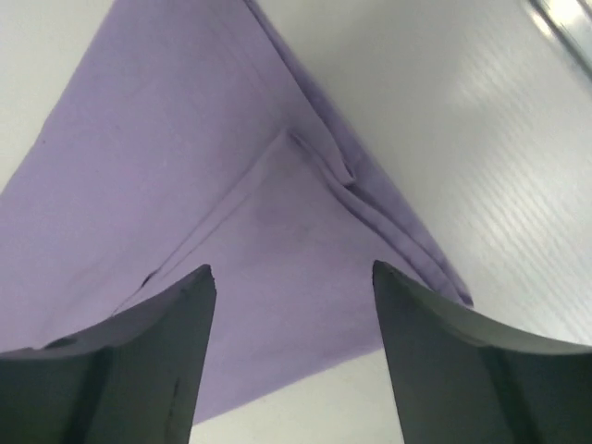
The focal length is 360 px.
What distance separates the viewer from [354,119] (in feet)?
0.561

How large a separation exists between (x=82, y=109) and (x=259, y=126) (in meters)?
0.118

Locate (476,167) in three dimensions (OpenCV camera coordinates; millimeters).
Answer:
(81, -26, 163)

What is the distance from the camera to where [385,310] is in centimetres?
12.8

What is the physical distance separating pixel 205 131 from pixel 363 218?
98 mm

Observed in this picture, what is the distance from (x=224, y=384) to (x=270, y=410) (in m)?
0.040

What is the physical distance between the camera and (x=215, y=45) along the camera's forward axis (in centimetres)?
17.9

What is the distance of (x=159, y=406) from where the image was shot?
87mm

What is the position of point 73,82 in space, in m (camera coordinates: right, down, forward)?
(-0.134, -0.085, 0.213)

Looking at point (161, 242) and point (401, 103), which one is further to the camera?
point (161, 242)

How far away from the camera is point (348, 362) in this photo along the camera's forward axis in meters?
0.227

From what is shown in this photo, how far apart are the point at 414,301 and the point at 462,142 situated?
0.094m

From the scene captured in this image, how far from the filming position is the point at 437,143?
0.537 ft

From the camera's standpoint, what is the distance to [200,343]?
0.123 meters

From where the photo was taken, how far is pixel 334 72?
0.167 m

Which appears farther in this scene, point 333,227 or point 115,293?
point 115,293
